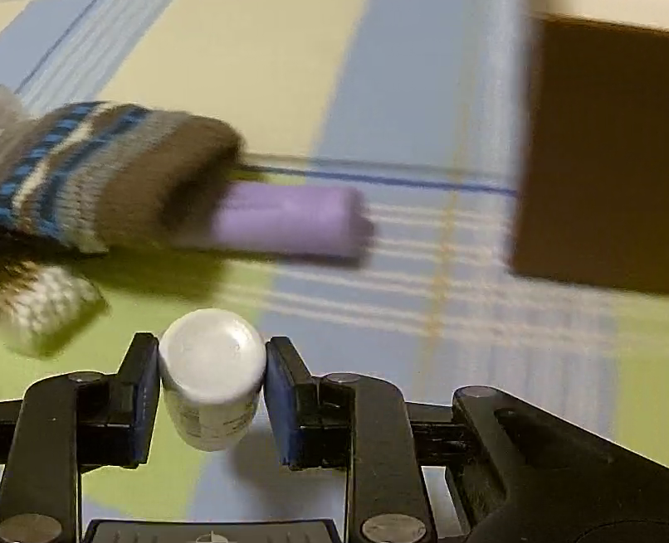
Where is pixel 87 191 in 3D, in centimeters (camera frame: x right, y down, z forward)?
(-9.7, -3.1, 23.0)

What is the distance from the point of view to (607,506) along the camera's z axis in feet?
0.213

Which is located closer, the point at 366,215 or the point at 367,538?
the point at 367,538

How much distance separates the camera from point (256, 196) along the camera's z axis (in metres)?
0.262

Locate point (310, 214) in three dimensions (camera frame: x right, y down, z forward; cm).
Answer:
(-0.9, -2.3, 25.0)

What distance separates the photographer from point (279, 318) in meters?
0.252

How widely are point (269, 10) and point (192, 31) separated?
5.3 centimetres

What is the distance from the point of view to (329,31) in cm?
35.8

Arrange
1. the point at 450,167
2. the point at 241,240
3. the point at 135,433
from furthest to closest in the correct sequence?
the point at 450,167, the point at 241,240, the point at 135,433

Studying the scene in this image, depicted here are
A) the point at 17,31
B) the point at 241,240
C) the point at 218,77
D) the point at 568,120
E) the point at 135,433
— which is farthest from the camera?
the point at 17,31

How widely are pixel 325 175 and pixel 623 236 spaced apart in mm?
142

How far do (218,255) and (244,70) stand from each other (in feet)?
0.436

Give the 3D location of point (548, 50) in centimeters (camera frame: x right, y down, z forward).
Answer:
(6.2, -5.9, 15.9)

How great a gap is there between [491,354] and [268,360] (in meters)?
0.130

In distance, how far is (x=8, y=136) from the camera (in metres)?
0.293

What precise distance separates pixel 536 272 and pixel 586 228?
0.036m

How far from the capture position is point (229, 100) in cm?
33.2

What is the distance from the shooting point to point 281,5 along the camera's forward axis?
380mm

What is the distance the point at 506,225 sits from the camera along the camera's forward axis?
0.868ft

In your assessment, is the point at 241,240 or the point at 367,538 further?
the point at 241,240

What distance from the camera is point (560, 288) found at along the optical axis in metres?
0.244

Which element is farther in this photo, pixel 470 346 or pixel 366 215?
pixel 366 215

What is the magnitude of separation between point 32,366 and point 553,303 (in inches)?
8.70
